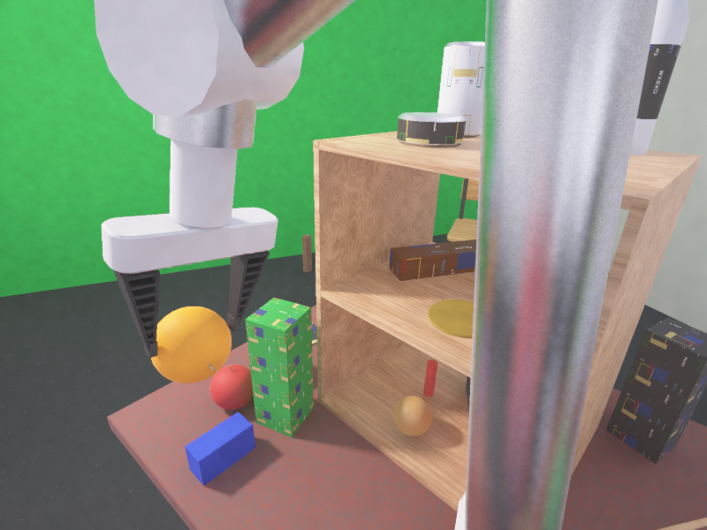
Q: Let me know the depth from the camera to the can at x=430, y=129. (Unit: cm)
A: 47.3
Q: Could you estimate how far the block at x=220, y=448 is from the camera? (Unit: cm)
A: 55.6
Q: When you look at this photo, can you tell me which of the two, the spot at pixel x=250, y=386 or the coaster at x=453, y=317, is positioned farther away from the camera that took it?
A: spot at pixel x=250, y=386
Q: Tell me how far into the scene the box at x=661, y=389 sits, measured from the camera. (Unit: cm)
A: 57.5
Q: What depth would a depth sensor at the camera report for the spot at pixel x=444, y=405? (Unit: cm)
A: 68.9
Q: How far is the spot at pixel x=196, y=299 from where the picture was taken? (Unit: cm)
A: 255.2
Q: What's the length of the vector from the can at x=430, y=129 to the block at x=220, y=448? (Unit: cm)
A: 50.7
